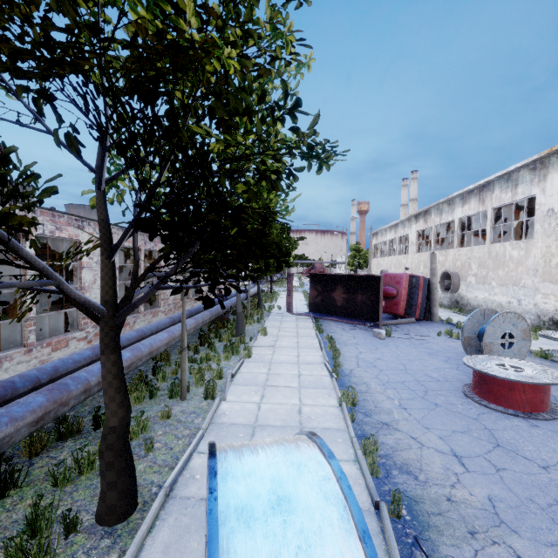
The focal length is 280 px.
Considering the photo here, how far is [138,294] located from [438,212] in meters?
29.6

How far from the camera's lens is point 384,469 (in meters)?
4.81

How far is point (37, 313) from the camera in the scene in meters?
9.45

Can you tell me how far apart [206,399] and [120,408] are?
369 cm

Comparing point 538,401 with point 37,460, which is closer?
point 37,460

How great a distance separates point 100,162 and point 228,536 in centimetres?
430

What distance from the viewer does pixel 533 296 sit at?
53.4 ft

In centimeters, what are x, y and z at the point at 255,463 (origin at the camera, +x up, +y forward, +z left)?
(-130, 196, 17)

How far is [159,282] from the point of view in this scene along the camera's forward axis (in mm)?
4008

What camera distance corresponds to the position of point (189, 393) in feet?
24.7

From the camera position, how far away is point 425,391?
7.92 metres

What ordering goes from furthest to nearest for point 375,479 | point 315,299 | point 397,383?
point 315,299, point 397,383, point 375,479

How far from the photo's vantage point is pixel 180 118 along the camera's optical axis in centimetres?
311

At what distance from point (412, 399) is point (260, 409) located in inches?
160

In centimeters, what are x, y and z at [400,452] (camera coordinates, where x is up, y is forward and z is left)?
(-328, 525, -229)

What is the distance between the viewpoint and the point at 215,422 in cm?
617

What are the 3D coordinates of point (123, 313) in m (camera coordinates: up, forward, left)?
(-0.47, 3.84, 2.14)

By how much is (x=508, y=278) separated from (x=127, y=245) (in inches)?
883

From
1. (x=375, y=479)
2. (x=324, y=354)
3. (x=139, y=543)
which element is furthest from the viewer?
(x=324, y=354)

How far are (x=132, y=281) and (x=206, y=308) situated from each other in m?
1.33

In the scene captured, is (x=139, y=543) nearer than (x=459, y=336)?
Yes

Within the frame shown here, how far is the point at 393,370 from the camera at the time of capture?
9.60 meters

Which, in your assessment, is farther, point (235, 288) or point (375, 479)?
point (375, 479)
